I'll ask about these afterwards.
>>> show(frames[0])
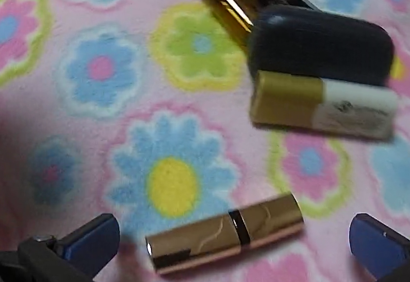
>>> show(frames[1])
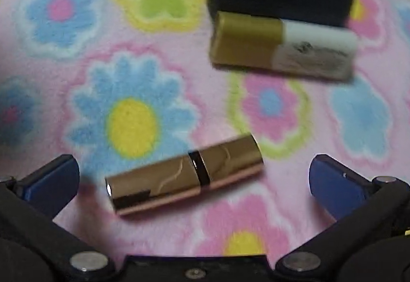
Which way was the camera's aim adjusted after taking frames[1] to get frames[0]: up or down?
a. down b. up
b
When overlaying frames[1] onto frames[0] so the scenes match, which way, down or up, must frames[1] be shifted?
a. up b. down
b
